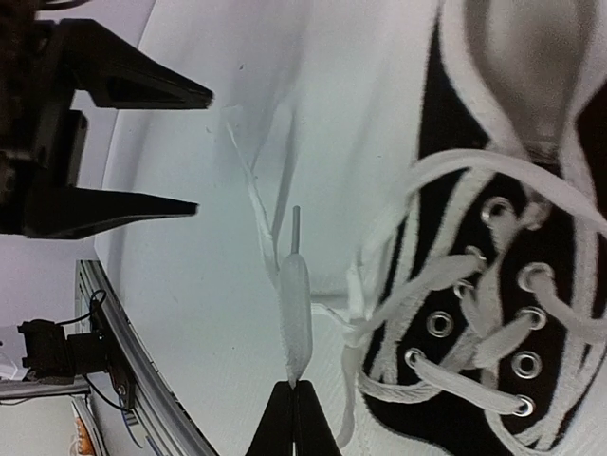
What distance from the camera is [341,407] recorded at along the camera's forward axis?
170 millimetres

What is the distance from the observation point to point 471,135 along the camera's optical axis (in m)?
0.07

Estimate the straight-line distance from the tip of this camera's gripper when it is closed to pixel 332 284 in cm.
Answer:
9.0

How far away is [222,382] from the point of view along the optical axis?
0.25m

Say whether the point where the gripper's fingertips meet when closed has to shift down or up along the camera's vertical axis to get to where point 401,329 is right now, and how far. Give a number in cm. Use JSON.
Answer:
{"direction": "up", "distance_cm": 1.7}

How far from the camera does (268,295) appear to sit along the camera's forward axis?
21.1 cm

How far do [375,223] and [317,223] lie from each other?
38 mm

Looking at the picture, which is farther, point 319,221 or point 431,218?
point 319,221

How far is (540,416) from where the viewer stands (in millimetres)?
67

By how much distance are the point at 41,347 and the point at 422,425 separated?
45.7 cm

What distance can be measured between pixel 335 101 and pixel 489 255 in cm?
13.6

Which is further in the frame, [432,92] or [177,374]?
[177,374]

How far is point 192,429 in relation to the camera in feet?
0.95

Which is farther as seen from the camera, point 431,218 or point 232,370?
point 232,370

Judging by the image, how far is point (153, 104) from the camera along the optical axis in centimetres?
15.7

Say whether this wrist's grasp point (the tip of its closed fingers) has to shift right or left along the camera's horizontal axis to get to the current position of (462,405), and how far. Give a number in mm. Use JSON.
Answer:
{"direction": "right", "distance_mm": 56}

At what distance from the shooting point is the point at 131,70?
125 mm

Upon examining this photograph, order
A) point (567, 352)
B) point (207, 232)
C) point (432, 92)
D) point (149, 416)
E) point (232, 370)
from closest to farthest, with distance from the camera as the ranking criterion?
point (567, 352), point (432, 92), point (232, 370), point (207, 232), point (149, 416)

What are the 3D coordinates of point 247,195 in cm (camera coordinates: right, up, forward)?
(-3.5, 2.4, 23.0)

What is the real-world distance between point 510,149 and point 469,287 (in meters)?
0.04

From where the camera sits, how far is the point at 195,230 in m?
0.28

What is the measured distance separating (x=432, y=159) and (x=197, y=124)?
246 mm

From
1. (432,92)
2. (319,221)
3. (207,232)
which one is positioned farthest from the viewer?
(207,232)

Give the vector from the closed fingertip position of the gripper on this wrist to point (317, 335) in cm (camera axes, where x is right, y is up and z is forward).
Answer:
(1.3, -1.1, 9.2)

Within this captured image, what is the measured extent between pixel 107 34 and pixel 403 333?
0.18 m

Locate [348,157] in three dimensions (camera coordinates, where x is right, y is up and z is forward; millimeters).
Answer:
(28, 39, 173)

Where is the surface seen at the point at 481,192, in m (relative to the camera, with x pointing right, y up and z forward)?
(0.046, 0.009, 0.072)
